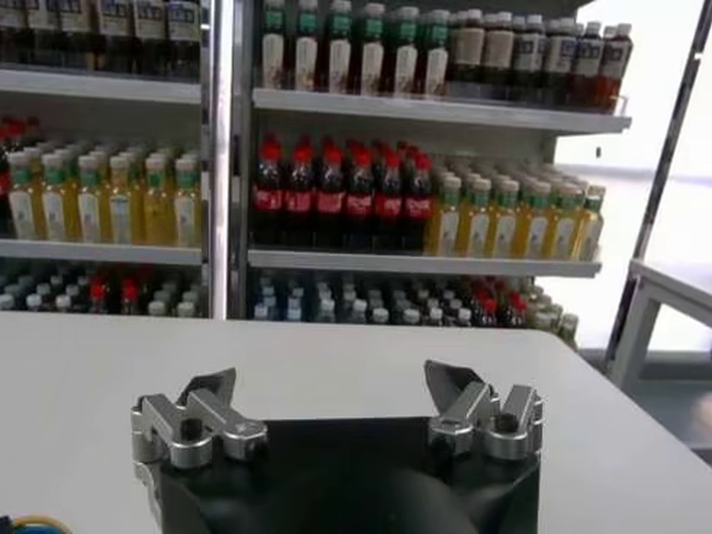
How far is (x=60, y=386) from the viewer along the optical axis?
0.432 m

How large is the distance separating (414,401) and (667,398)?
208.4 cm

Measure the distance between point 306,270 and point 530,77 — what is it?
2.446 feet

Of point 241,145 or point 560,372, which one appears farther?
point 241,145

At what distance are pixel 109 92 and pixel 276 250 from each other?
0.491m

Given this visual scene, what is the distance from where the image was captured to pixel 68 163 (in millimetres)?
1051

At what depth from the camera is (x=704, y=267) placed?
1104 millimetres

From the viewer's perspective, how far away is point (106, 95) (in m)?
0.989

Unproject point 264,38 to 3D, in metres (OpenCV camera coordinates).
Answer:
(-0.197, -0.487, 1.017)

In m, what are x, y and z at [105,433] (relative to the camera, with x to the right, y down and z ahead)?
(-0.208, 0.138, 0.381)

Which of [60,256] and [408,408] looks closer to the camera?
[408,408]

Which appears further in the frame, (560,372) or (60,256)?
(60,256)

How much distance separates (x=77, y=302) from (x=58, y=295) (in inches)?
2.58

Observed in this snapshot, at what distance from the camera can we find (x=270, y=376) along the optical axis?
0.490m

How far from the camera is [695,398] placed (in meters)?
2.123

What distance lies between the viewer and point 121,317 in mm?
571

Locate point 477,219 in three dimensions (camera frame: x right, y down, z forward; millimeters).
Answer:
(290, -113, 1180)

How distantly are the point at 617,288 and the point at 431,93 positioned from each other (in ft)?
4.193

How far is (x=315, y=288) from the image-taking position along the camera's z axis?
4.297 feet

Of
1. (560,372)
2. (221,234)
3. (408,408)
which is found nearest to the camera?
(408,408)

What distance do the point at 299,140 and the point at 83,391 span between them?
1015mm

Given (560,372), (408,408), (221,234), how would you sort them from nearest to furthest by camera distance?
(408,408) → (560,372) → (221,234)

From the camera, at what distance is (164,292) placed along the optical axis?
47.31 inches
